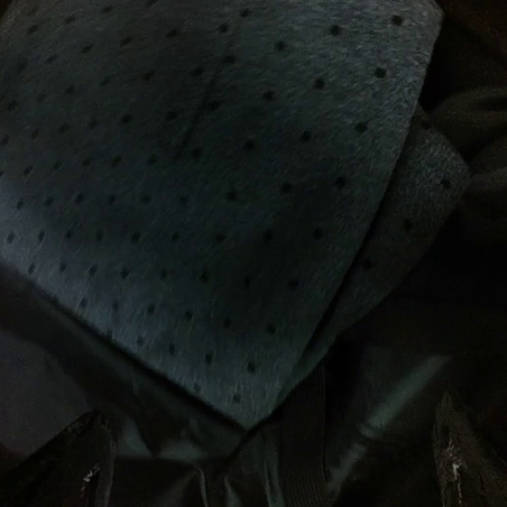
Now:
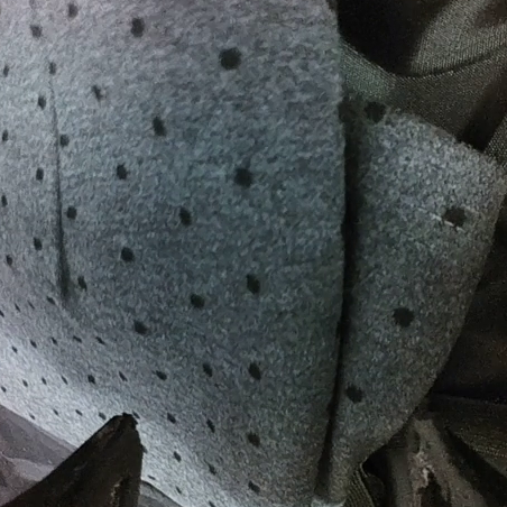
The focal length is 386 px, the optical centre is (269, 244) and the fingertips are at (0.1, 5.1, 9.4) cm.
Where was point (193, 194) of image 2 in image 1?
[321, 125]
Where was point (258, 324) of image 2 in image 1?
[334, 204]
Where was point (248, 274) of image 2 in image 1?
[339, 176]
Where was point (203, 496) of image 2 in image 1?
[202, 350]
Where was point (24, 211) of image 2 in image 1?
[167, 90]
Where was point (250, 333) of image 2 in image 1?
[324, 209]
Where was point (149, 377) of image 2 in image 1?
[206, 238]
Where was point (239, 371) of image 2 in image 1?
[301, 235]
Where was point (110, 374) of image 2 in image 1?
[160, 234]
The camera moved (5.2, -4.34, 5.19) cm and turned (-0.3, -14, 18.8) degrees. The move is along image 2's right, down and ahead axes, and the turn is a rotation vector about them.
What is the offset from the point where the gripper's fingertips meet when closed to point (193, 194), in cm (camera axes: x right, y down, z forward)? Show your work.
Match in image 1: (321, 125)
Lens distortion: small
Without the rotation = (321, 125) rotated by (0.3, 14, -18.8) degrees = (375, 90)
Shift in x = 375 - 193 = 182 px
Pixels from centre = 375 - 269 = 106 px
Depth = (focal length × move right - pixels from centre × move ahead) / shift = (386 × 5.2 - 106 × 5.19) / 182 = (2007.2 - 550.14) / 182 = 1457.06 / 182 = 8.0 cm
Right of the camera = (x - centre x) × depth / focal length = (193 - 269) × 8.0 / 386 = -1.6 cm
Down from the camera = (y - centre y) × depth / focal length = (194 - 244) × 8.0 / 386 = -1.0 cm
Offset = (right, down, depth) - fingertips = (-1.6, -1.0, 8.0) - (0.1, 5.1, 9.4) = (-1.7, -6.1, -1.4) cm
Between the fingers? no
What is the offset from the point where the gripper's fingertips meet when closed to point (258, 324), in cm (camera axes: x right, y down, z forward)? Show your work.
Match in image 1: (334, 204)
Lens distortion: small
Without the rotation = (334, 204) rotated by (0.3, 14, -18.8) degrees = (417, 163)
Shift in y = 163 - 324 = -161 px
Pixels from centre = 163 - 244 = -81 px
Depth = (focal length × move down - pixels from centre × move ahead) / shift = (386 × (-4.34) - (-81) × 5.19) / (-161) = (-1675.24 - (-420.39)) / (-161) = -1254.85 / (-161) = 7.8 cm
Right of the camera = (x - centre x) × depth / focal length = (258 - 269) × 7.8 / 386 = -0.2 cm
Down from the camera = (y - centre y) × depth / focal length = (324 - 244) × 7.8 / 386 = 1.6 cm
Offset = (right, down, depth) - fingertips = (-0.2, 1.6, 7.8) - (0.1, 5.1, 9.4) = (-0.3, -3.5, -1.6) cm
Between the fingers? no
